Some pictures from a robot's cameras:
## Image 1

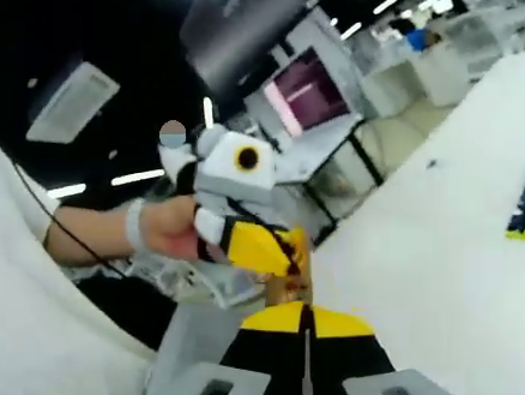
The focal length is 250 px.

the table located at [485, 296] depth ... 173 mm
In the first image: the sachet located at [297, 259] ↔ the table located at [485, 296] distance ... 219 mm
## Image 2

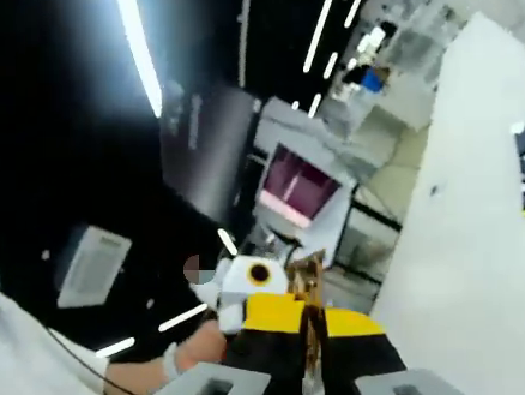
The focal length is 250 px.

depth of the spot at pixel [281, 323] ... 87 mm
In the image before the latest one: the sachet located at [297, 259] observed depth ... 150 mm
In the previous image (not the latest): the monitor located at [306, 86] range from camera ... 683 mm
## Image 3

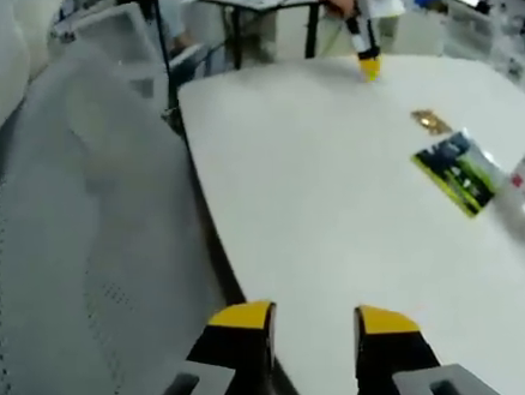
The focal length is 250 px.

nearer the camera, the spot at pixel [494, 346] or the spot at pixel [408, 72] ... the spot at pixel [494, 346]
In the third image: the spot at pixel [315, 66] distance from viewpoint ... 459 mm
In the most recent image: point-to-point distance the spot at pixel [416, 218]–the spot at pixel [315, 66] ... 372 mm
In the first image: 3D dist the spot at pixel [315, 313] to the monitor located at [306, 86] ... 696 mm
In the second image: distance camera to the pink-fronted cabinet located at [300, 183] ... 753 mm
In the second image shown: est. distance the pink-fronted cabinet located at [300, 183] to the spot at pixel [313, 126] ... 3931 mm
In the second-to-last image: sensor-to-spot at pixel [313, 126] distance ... 4401 mm
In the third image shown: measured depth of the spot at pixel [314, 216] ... 242 mm
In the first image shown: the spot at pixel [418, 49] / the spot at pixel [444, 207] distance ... 2769 mm
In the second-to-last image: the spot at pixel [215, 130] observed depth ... 684 mm
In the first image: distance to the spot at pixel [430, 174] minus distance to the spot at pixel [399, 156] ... -1707 mm
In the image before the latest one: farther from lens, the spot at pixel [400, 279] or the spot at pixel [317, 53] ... the spot at pixel [317, 53]
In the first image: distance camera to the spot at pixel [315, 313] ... 103 mm
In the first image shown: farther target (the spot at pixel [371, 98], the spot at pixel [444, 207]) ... the spot at pixel [371, 98]
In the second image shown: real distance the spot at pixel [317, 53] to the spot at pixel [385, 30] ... 1554 mm
